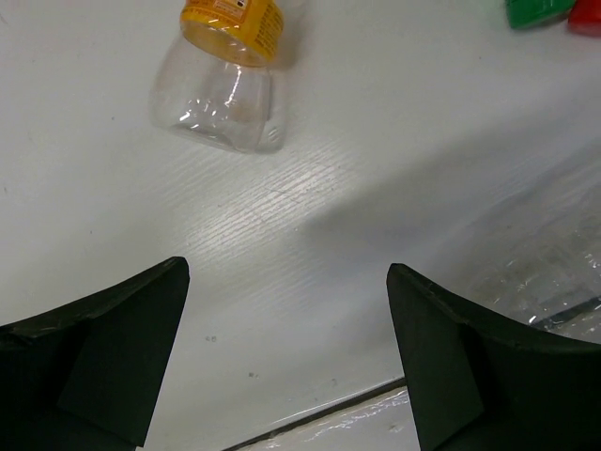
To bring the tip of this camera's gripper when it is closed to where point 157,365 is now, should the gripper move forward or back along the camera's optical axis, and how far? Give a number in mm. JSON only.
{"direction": "back", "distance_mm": 27}

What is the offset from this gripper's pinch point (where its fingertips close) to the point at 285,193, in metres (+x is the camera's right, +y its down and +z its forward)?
(-0.004, -0.041, 0.101)

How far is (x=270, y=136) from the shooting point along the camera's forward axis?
248 millimetres

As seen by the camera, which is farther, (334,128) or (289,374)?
(289,374)

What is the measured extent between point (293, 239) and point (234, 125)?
0.088 m

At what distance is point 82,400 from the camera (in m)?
0.080

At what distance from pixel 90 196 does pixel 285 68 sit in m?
0.179

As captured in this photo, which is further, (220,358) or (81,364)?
(220,358)

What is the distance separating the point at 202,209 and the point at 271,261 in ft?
0.207

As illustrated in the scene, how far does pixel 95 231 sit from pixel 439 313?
0.909ft

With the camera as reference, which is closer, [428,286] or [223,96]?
[428,286]

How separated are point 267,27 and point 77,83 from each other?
0.171 m

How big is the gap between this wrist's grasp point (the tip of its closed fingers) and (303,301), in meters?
0.113

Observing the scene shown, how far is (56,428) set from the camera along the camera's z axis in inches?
2.93

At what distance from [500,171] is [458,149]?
27 millimetres

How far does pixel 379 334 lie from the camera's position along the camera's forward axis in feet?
0.816

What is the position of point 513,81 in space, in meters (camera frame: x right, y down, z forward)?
(0.124, -0.086, 0.213)

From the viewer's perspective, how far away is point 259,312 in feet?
0.872

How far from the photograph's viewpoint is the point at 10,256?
12.18 inches

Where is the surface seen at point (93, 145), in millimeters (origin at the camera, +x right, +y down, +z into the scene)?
(-158, -64, 278)

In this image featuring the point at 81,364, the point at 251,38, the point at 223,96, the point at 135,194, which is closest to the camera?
the point at 81,364

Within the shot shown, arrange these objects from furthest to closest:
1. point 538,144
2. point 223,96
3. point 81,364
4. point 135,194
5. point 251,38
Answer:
point 135,194, point 223,96, point 538,144, point 251,38, point 81,364

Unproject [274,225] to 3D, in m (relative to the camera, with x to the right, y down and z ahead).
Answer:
(-0.018, -0.002, 0.255)

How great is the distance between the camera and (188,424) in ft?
0.956

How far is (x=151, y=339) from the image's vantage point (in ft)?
0.381

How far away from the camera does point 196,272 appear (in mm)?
273

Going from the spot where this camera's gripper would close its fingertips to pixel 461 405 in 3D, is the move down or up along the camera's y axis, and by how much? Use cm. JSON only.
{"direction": "down", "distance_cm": 2.3}
